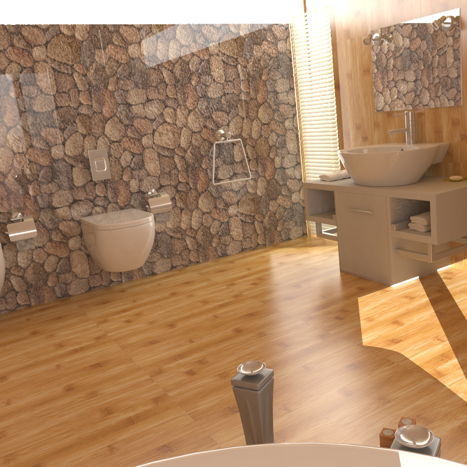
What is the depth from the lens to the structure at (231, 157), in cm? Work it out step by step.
Edge pixels: (220, 129), (220, 184)
Actual size parallel to the image plane ~ 41.0 cm
Size in pixels = 184 - 129 = 55 px
Focal length ~ 540 px
Depth = focal length * actual size / size in pixels = 540 * 41.0 / 55 = 402.5 cm
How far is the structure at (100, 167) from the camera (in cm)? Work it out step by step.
Edge pixels: (97, 149), (102, 180)
Actual size parallel to the image plane ~ 20.4 cm
Size in pixels = sqrt((102 - 97)**2 + (180 - 149)**2) = 31 px
Depth = focal length * actual size / size in pixels = 540 * 20.4 / 31 = 355.4 cm
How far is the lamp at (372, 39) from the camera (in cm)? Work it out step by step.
Edge pixels: (363, 39), (383, 39)
Actual size parallel to the image plane ~ 13.1 cm
Size in pixels = 383 - 363 = 20 px
Depth = focal length * actual size / size in pixels = 540 * 13.1 / 20 = 353.7 cm
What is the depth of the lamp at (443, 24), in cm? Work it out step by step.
Edge pixels: (431, 23), (457, 23)
Actual size parallel to the image plane ~ 14.3 cm
Size in pixels = 457 - 431 = 26 px
Depth = focal length * actual size / size in pixels = 540 * 14.3 / 26 = 297.0 cm
